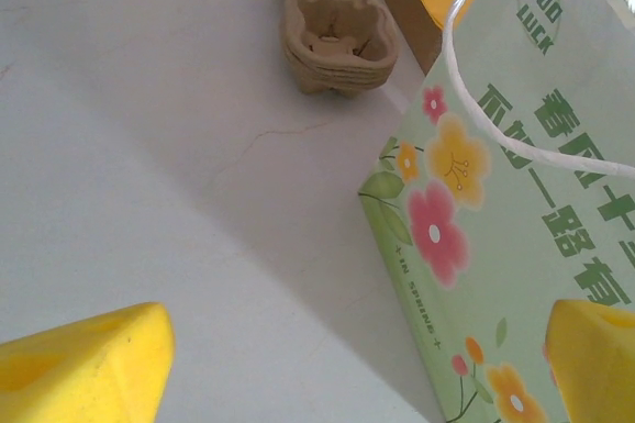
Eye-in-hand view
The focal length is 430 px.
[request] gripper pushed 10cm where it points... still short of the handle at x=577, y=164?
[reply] no
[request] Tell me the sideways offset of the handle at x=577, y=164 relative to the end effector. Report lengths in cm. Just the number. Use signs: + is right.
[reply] +6.9
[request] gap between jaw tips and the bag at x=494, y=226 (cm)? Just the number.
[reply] 15.4
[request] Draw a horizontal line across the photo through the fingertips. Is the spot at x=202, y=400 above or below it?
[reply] below
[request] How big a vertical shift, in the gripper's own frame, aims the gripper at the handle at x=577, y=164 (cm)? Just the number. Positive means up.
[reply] +1.3
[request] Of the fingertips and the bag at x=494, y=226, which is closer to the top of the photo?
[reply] the bag at x=494, y=226
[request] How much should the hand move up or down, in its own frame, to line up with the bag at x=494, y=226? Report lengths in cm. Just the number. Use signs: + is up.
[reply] -5.7
